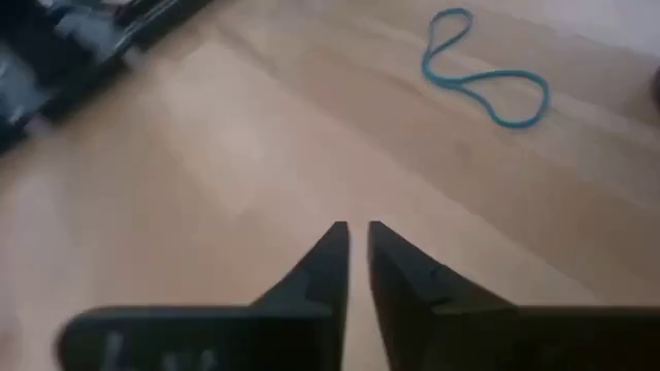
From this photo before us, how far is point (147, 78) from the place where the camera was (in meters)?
0.311

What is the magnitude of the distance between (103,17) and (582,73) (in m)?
0.413

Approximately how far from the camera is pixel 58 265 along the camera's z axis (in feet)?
0.732

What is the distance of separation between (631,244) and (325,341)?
0.576 feet

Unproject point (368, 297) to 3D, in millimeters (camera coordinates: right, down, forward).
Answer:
(20, 55, 164)

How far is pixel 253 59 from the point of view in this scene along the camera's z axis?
0.285 meters

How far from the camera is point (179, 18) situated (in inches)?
13.93

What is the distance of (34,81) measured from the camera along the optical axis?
0.308m

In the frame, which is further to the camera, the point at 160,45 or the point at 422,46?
the point at 160,45

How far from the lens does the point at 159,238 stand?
0.701ft

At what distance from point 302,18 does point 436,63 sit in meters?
0.135

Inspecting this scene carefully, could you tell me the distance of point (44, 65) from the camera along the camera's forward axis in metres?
0.304

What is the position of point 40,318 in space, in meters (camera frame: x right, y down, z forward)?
(-0.177, 0.083, 0.205)

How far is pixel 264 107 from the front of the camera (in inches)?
9.87

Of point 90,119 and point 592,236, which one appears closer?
point 592,236

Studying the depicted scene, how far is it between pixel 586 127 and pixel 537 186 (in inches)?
1.81

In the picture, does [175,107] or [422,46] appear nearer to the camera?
[422,46]

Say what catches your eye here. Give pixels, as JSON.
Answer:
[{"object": "teal band", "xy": [485, 77]}]
